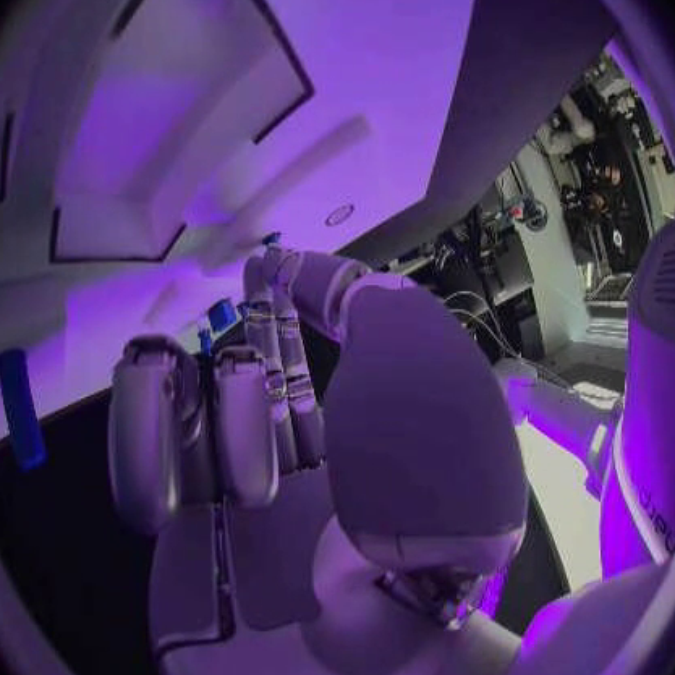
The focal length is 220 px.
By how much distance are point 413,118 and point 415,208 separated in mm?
167

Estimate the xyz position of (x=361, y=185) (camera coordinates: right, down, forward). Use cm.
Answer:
(1.6, -8.0, 13.0)

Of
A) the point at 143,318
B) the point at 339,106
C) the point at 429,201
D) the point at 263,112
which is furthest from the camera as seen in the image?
the point at 429,201

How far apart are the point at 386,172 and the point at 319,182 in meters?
0.056

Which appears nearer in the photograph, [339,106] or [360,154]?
[339,106]

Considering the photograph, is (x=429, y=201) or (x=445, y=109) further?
(x=429, y=201)

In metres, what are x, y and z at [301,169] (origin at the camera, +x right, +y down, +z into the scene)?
(-0.016, -0.061, 0.087)

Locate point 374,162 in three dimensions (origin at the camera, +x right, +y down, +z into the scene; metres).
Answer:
(0.022, -0.082, 0.112)

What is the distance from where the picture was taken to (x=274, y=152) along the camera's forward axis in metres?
0.071

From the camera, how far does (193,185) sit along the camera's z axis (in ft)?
0.155

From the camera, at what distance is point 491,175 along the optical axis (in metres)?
0.243

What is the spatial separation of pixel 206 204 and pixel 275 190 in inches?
1.27

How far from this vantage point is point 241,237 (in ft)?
0.356

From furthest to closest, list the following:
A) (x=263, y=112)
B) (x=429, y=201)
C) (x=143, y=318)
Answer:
1. (x=429, y=201)
2. (x=143, y=318)
3. (x=263, y=112)

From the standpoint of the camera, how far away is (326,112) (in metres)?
0.066

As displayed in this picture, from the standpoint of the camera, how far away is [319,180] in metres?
0.099

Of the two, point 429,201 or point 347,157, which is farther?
point 429,201

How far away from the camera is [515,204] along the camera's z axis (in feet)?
3.234

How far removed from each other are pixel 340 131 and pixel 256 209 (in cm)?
4.9

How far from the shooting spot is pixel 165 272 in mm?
95

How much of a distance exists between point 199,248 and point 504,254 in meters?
1.605

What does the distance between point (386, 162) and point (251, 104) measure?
0.106 metres

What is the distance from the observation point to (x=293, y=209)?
111 millimetres
